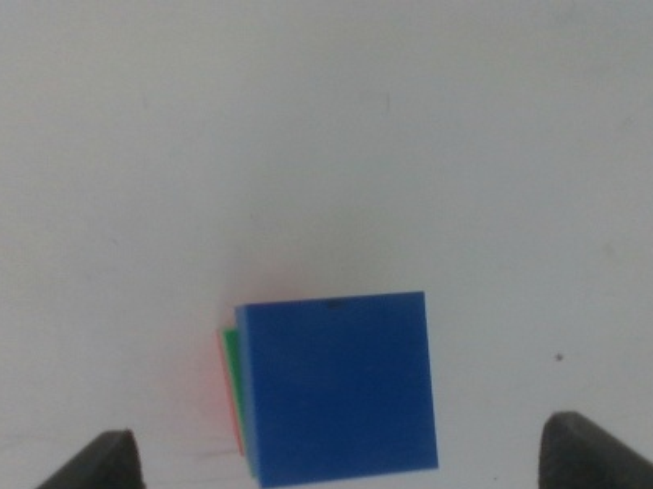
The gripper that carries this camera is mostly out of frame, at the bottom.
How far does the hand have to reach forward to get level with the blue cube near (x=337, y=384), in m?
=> 0.077 m from the fingertips.
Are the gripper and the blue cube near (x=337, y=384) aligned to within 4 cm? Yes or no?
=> Yes.
